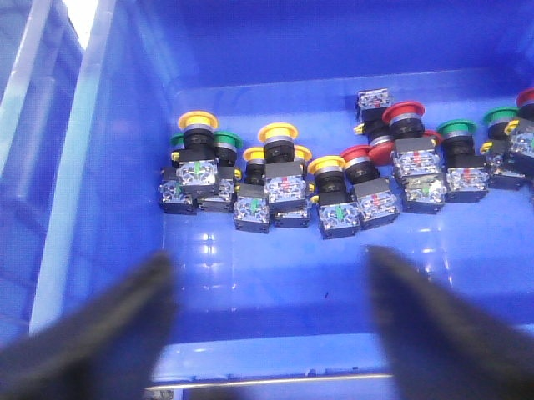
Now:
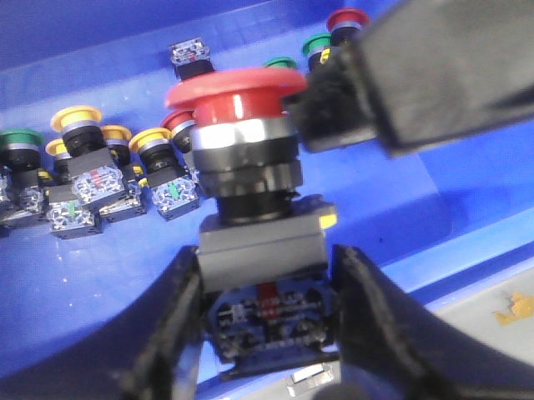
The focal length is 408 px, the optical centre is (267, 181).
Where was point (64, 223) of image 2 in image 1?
[245, 215]
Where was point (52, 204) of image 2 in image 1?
[240, 197]
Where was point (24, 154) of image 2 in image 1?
[227, 153]
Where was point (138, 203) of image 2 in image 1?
[306, 216]
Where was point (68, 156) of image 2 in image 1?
[261, 162]
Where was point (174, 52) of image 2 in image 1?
[362, 97]
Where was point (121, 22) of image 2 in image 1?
[323, 66]
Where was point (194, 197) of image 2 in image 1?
[356, 224]
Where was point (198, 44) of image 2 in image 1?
[385, 94]
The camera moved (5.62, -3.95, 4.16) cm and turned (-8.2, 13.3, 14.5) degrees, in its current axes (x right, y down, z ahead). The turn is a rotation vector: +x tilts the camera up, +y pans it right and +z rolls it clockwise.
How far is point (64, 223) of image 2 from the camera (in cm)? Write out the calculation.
In image 1: (245, 215)
Lens distortion: small
Without the rotation = (245, 215) rotated by (8.2, -13.3, -14.5) degrees = (150, 174)
Disparity in x = 150 - 64 = 86 px
Pixels from centre = 150 - 267 = -117 px
Depth = (focal length × move right - pixels from centre × move ahead) / disparity = (408 × 5.62 - (-117) × 4.16) / 86 = (2292.96 - (-486.72)) / 86 = 2779.68 / 86 = 32.3 cm
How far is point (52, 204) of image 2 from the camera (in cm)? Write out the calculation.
In image 1: (240, 197)
Lens distortion: small
Without the rotation = (240, 197) rotated by (8.2, -13.3, -14.5) degrees = (140, 157)
Disparity in x = 140 - 52 = 88 px
Pixels from centre = 140 - 267 = -127 px
Depth = (focal length × move right - pixels from centre × move ahead) / disparity = (408 × 5.62 - (-127) × 4.16) / 88 = (2292.96 - (-528.32)) / 88 = 2821.28 / 88 = 32.1 cm
